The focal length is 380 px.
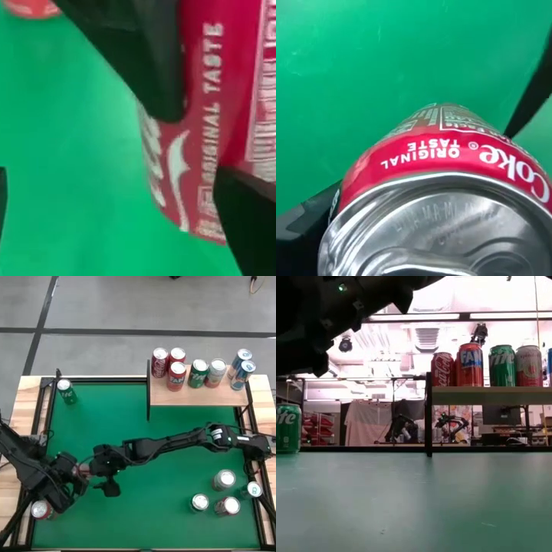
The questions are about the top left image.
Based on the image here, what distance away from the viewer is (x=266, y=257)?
90 mm

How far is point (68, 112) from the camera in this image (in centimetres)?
23.7

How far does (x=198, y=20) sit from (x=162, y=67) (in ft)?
0.041

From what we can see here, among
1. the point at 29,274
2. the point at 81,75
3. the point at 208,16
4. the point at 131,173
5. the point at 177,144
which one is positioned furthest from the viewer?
the point at 81,75

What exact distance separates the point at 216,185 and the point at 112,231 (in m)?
0.107

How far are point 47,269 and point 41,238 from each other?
17 millimetres

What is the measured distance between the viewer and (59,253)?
198 millimetres

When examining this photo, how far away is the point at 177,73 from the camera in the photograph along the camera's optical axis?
90 millimetres

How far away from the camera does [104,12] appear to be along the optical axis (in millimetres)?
81

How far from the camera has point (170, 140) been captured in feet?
0.359

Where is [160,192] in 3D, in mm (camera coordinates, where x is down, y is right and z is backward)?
(18, 7, -128)

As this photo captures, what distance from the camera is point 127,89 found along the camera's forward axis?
0.247 meters

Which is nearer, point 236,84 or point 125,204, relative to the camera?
point 236,84

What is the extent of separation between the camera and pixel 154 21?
77 millimetres

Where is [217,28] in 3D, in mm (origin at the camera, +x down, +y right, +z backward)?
(-23, 17, -83)

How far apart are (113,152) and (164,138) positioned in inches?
4.64

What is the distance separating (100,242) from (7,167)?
0.229ft

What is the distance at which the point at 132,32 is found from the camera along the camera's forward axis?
80 mm

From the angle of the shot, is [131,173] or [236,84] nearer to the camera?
[236,84]

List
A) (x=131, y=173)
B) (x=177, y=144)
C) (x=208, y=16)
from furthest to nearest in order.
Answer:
(x=131, y=173), (x=177, y=144), (x=208, y=16)

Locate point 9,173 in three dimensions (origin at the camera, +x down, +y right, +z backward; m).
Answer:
(0.021, -0.075, -0.217)

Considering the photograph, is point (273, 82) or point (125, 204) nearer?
point (273, 82)

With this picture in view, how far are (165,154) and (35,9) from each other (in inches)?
7.43
